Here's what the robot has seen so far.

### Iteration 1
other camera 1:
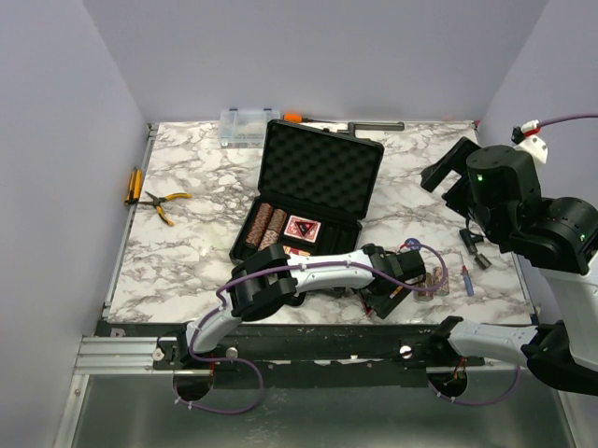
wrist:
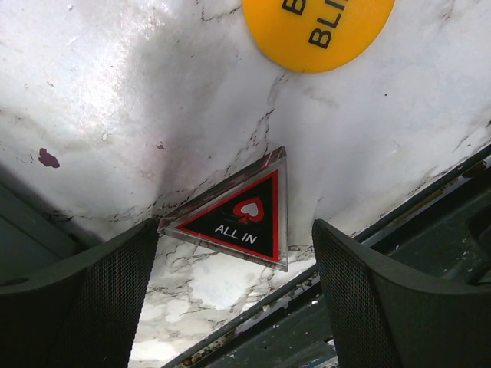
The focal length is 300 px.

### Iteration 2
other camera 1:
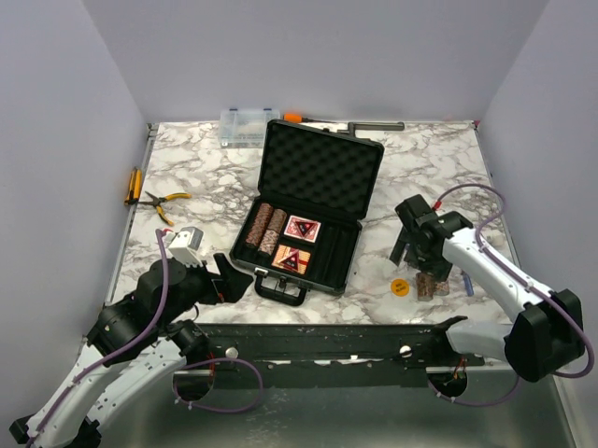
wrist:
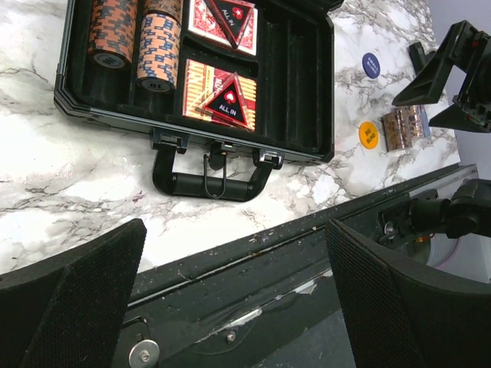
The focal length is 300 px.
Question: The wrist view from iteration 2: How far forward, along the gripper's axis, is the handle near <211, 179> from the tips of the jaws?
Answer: roughly 14.2 cm

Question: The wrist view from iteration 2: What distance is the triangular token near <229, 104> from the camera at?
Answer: roughly 34.0 cm

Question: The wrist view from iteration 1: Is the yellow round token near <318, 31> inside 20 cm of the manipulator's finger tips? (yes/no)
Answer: yes

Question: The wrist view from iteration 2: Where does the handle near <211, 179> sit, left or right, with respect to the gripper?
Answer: left

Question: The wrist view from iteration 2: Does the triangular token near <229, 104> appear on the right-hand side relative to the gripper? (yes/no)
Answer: no

